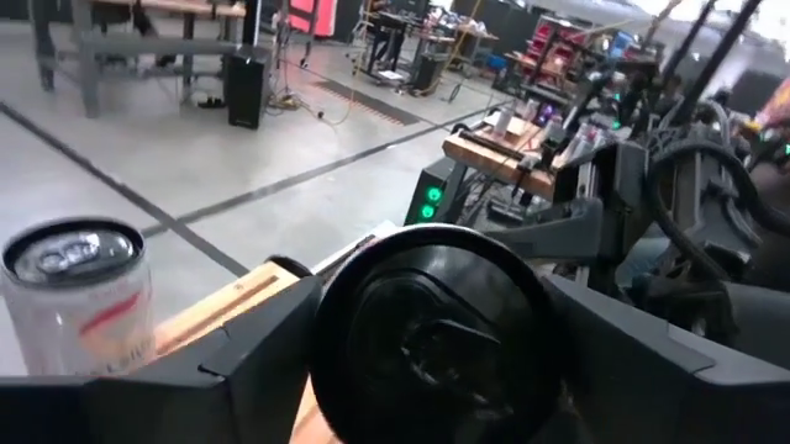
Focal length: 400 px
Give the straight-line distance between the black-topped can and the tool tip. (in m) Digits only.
0.163
